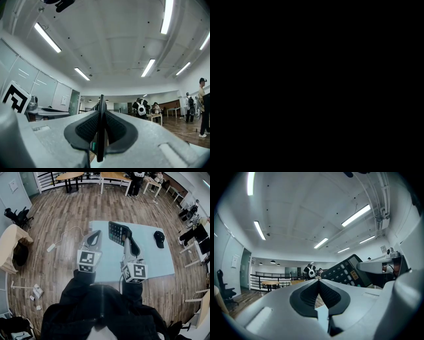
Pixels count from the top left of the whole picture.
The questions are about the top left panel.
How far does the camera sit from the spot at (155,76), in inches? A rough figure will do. 134in
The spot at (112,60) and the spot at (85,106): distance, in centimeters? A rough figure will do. 621cm
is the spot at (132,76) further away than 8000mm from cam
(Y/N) N
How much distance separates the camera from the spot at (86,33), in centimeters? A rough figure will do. 161cm
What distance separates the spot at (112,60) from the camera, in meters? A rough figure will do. 2.88m
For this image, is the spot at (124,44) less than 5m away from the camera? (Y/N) Y
